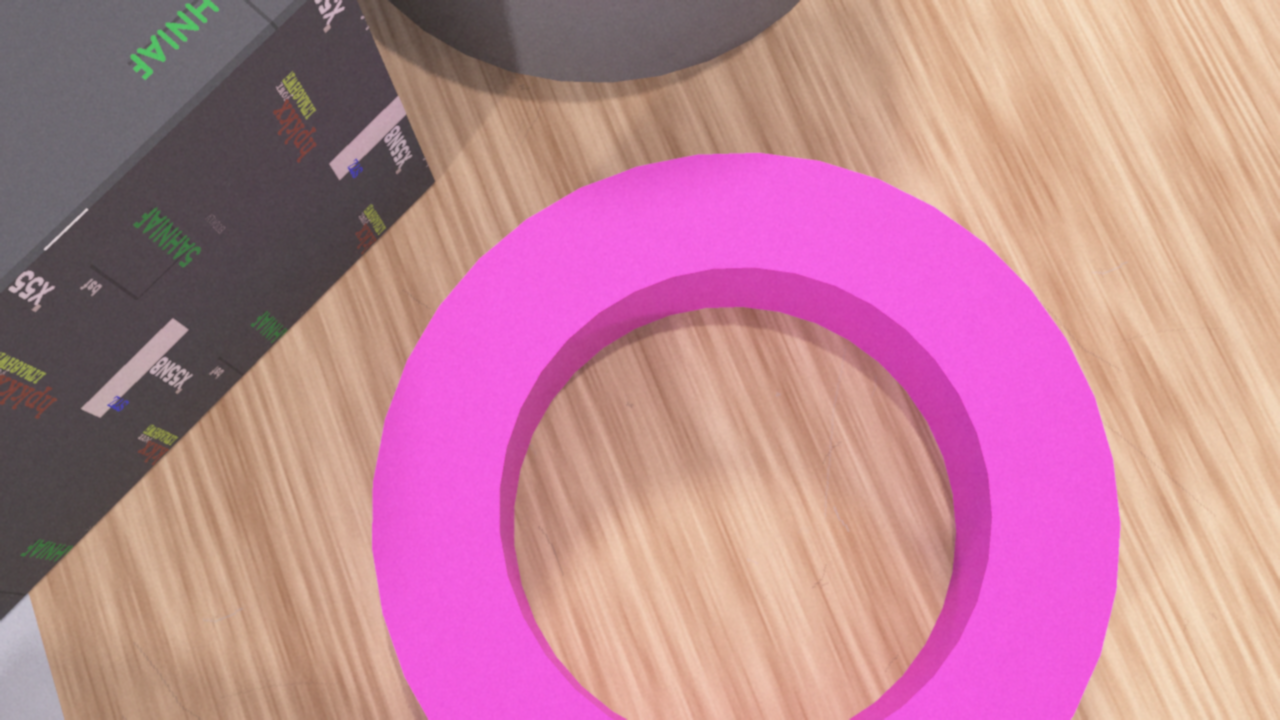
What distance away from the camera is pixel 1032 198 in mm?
238

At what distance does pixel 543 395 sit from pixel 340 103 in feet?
0.194

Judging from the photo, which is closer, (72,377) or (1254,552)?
(72,377)

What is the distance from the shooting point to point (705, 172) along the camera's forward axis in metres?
0.214

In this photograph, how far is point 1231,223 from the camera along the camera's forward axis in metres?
0.237

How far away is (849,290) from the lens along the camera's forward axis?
0.209 m

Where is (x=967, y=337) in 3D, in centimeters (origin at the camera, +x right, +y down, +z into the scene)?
(5.2, -0.4, 20.7)

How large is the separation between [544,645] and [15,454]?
83mm

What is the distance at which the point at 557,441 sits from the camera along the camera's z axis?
0.228 m

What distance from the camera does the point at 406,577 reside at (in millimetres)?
199

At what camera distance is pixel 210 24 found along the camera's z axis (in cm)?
16.2

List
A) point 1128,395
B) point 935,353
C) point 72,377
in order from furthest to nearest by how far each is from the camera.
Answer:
point 1128,395
point 935,353
point 72,377

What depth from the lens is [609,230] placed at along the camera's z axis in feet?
0.694

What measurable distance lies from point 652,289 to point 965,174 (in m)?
0.067

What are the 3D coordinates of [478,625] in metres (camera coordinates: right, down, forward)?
(-0.024, 0.040, 0.197)

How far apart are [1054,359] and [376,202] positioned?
0.115 meters

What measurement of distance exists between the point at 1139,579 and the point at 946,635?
40mm

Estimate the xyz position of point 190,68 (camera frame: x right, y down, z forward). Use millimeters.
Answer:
(-55, -36, 161)

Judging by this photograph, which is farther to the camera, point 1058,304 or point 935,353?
point 1058,304

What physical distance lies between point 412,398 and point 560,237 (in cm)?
3.5

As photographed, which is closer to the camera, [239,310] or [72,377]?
[72,377]

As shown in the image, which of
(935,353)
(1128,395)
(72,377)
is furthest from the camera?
(1128,395)

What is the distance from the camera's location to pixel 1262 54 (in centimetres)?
24.4
